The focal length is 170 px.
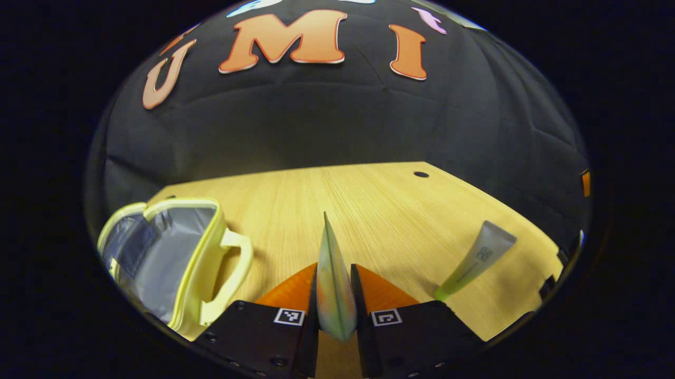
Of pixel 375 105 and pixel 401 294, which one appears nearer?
pixel 401 294

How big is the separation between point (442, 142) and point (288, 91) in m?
0.675

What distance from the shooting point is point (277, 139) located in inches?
19.66

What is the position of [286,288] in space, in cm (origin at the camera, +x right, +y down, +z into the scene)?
(-3.3, 7.2, 9.1)

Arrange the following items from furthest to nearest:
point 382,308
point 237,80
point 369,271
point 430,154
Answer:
1. point 430,154
2. point 237,80
3. point 369,271
4. point 382,308

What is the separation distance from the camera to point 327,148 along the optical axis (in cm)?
54.4

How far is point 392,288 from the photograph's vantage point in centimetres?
9.0

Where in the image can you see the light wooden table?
[369, 211]

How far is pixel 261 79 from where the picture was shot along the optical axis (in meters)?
0.369

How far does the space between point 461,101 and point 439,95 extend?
0.174m

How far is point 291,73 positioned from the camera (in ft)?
1.238

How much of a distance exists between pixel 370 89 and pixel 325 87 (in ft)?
0.499

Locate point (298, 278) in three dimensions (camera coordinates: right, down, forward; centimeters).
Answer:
(-2.8, 7.2, 10.7)

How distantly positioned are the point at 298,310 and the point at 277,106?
1.815 ft

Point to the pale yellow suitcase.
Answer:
(174,258)

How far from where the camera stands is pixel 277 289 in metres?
0.088

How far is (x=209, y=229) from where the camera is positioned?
0.573ft

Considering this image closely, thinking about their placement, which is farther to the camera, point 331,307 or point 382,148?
point 382,148

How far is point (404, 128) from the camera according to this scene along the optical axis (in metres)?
0.563
